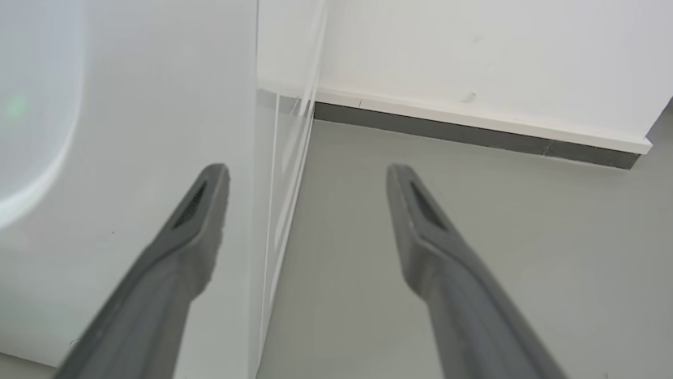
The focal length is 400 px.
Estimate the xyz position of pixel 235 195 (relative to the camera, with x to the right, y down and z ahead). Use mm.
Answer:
(-52, 3, 202)

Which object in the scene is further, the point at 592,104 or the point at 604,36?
the point at 592,104

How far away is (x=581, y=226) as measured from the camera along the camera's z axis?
2.435 ft

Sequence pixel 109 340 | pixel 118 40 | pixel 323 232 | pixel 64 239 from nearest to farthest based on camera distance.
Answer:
pixel 109 340 < pixel 118 40 < pixel 64 239 < pixel 323 232

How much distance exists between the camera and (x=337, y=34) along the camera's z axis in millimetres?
756

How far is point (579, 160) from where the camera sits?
0.879 m

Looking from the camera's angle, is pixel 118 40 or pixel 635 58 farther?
pixel 635 58

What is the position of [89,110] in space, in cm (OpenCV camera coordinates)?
(-11.2, -3.5, 16.9)

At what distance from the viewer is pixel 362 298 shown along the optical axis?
572mm

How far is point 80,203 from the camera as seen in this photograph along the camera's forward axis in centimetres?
21.4

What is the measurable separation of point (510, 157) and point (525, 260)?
27.8 cm

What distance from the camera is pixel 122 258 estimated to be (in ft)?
0.809

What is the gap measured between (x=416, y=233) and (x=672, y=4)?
2.820ft

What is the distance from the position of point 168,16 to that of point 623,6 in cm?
80.8

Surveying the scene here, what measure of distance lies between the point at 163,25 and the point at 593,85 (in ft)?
2.778

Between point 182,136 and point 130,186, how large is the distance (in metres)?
0.050

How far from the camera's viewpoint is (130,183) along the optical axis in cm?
19.9

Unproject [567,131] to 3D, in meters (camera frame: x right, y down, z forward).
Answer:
(0.457, -0.117, 0.819)

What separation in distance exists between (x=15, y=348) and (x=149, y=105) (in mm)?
391

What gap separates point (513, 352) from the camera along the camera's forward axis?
6.7 centimetres

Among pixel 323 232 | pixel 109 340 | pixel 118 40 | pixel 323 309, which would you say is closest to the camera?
pixel 109 340

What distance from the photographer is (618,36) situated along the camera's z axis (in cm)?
71.2

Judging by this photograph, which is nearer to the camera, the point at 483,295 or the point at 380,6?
the point at 483,295
